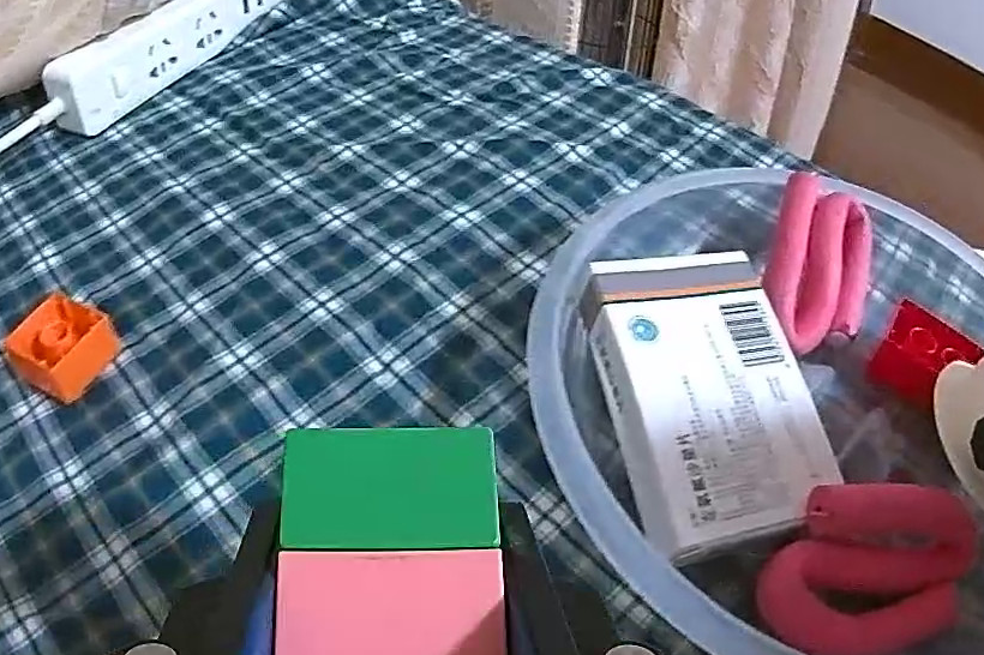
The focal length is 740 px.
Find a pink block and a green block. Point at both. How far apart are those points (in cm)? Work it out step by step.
Pink block: pixel (359, 617), depth: about 9.5 cm
Green block: pixel (353, 487), depth: about 10.5 cm
Gap in the image plane: about 1.6 cm
Depth gap = 10.5 - 9.5 = 1.0 cm
Total distance = sqrt(gap in the image plane^2 + depth gap^2) = sqrt(1.6^2 + 1.0^2) = 1.9 cm
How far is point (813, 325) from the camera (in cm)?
24.4
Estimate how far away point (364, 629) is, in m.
0.094
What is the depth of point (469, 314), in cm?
27.8
